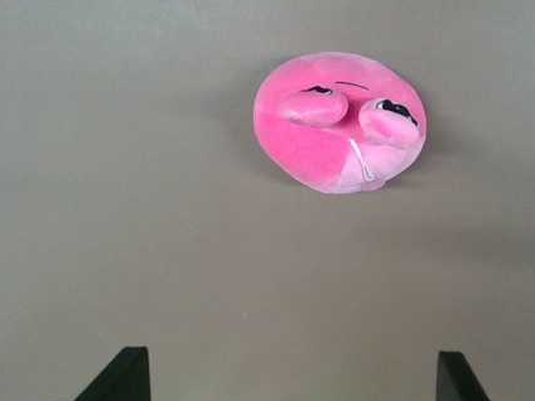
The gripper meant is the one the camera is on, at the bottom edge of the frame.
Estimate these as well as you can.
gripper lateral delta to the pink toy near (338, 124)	Right: 23 mm
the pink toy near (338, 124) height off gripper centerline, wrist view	Up: 104 mm
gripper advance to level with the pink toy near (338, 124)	304 mm
